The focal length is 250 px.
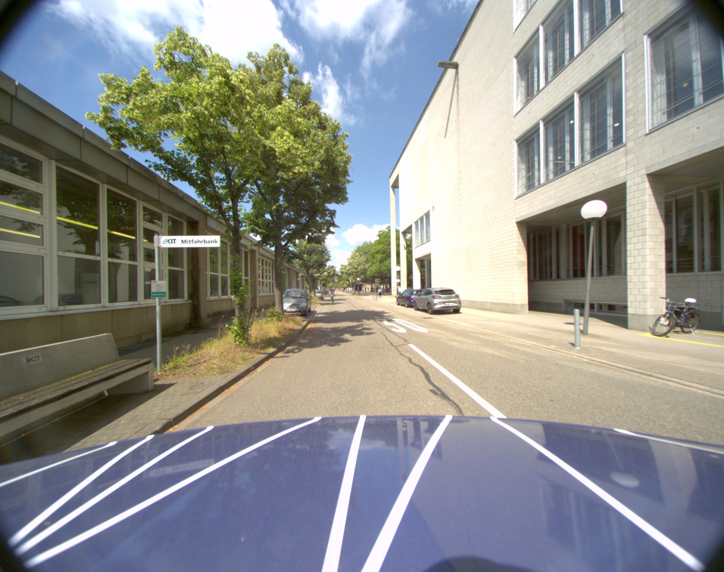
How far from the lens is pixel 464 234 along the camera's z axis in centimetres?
1798

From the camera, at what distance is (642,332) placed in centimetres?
768

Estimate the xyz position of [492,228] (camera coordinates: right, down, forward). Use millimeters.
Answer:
(7556, -3509, 14826)

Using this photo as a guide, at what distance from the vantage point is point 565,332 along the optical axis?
8.85 metres

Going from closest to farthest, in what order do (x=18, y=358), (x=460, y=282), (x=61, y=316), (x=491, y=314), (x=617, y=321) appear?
(x=18, y=358), (x=61, y=316), (x=617, y=321), (x=491, y=314), (x=460, y=282)

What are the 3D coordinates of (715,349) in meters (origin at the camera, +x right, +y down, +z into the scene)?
(8.62, 1.47, 6.22)

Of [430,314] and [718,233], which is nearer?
[718,233]

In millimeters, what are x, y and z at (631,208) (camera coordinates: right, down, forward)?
(8331, -2478, 7891)

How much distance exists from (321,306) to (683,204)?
22959mm

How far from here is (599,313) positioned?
44.8ft

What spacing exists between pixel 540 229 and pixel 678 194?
518 cm

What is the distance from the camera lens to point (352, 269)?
52.4 meters

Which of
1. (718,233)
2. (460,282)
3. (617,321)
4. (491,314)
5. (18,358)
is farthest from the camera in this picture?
(460,282)

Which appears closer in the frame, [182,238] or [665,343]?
[665,343]

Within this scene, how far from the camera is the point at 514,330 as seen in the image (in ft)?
32.1

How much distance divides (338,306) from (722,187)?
21014mm

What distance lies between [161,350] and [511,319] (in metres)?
14.1

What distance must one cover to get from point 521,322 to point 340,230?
9.14 metres

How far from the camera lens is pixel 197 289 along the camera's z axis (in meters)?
9.97

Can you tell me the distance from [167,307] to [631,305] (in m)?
15.2

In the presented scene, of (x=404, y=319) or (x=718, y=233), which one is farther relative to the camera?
(x=404, y=319)

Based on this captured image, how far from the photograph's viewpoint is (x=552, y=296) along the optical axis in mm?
13894

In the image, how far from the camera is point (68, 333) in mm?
5385
